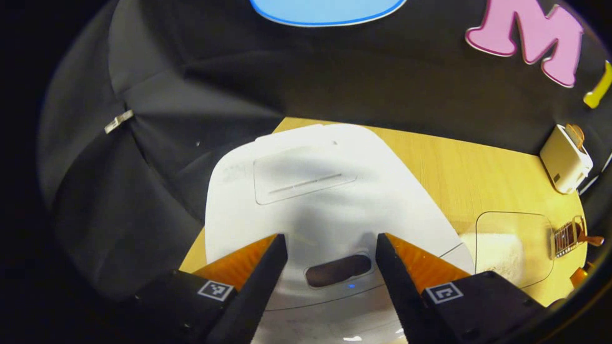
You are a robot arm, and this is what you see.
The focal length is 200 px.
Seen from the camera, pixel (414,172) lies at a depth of 42.7 centimeters.
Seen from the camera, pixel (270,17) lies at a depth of 26.2 centimeters.
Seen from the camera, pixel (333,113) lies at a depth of 53.4 centimeters.
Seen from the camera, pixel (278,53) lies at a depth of 35.5 centimeters.
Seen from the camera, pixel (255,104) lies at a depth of 56.4 centimeters.
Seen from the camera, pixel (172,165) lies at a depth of 57.4 centimeters.
